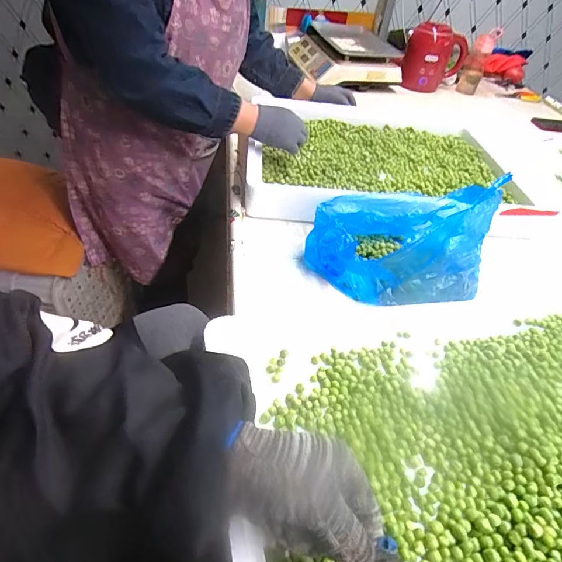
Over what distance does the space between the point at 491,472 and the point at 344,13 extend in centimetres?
139.0

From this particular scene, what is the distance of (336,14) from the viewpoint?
1281 mm

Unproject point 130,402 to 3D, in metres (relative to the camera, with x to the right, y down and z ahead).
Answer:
(-0.100, 0.080, 0.257)

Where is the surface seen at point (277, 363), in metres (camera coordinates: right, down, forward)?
(-0.004, 0.091, 0.429)

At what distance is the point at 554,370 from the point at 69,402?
0.53 meters

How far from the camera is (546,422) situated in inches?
16.10

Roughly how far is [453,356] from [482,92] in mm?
1241

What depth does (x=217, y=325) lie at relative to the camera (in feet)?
1.40

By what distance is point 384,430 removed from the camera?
15.45 inches

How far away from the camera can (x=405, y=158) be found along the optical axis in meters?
0.87

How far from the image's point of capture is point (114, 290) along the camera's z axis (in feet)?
3.46

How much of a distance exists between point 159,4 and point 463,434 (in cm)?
66.5

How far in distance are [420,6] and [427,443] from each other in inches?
57.78

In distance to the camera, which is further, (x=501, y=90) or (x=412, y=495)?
(x=501, y=90)

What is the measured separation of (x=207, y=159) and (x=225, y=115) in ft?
0.74

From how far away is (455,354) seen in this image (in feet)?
1.58

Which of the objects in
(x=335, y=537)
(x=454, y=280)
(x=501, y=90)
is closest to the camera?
(x=335, y=537)

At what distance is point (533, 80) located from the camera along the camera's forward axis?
5.277 feet

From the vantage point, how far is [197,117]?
64.2 centimetres

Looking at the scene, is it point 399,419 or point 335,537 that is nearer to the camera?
point 335,537

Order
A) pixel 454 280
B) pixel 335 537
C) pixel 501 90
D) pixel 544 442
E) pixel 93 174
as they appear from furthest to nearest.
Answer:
pixel 501 90, pixel 93 174, pixel 454 280, pixel 544 442, pixel 335 537

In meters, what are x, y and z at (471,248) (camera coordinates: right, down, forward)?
(0.266, -0.045, 0.540)

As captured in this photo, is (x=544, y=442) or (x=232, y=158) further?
(x=232, y=158)
